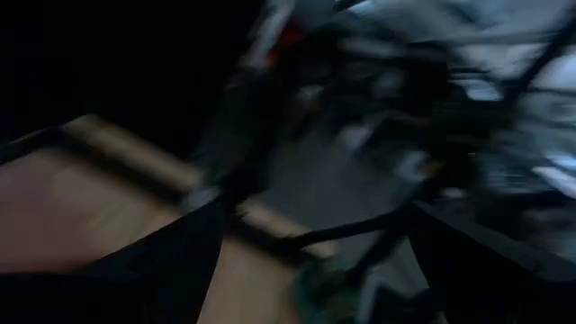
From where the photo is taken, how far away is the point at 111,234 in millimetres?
478

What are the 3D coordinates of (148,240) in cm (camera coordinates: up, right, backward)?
(-1.9, -3.5, -7.1)

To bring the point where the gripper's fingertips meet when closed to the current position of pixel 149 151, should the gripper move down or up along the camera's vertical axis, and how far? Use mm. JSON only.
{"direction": "up", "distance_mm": 53}

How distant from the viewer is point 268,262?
645 millimetres

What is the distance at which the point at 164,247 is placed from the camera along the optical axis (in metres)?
0.068

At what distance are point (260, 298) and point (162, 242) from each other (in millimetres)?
526

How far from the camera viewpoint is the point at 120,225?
0.505 meters

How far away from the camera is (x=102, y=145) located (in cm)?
65.3

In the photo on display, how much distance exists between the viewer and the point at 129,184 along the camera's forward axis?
603 millimetres

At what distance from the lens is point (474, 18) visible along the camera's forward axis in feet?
12.508

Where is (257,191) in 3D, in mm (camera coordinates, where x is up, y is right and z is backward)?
(-55, -67, -609)

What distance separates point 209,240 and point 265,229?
65.4cm

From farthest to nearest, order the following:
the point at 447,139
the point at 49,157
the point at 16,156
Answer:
the point at 49,157, the point at 16,156, the point at 447,139

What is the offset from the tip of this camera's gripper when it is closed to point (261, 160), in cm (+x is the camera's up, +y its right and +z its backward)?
(2.7, -6.8, -48.5)

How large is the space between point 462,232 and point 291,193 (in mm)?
2911

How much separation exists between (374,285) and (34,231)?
65.1 cm

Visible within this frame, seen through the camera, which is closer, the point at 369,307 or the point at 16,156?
the point at 16,156

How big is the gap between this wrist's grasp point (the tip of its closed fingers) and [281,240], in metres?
0.608

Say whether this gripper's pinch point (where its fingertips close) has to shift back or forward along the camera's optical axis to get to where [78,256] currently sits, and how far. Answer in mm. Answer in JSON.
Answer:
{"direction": "forward", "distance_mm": 266}

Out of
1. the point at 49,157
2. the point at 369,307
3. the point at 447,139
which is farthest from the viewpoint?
the point at 369,307

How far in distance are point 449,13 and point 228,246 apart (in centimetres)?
467.2

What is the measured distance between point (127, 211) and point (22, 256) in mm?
196

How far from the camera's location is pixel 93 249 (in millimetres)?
392

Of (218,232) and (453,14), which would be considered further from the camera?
(453,14)

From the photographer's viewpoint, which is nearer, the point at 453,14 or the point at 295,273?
the point at 295,273

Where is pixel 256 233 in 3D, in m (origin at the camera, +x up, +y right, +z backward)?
(-0.162, -0.080, -0.687)

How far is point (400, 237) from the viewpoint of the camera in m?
0.680
